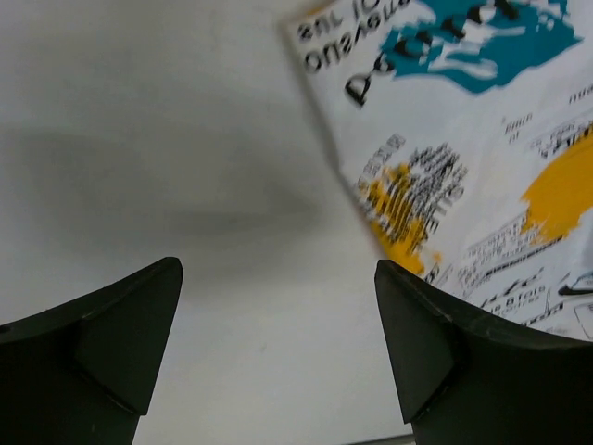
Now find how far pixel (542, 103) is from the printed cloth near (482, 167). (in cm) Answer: About 4.0 centimetres
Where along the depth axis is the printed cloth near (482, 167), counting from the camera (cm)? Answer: About 19.8 centimetres
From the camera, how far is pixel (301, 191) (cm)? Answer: About 17.5 centimetres
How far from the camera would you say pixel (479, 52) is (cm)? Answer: About 15.4 centimetres
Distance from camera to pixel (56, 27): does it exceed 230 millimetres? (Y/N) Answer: N
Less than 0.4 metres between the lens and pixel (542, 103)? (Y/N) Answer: Y
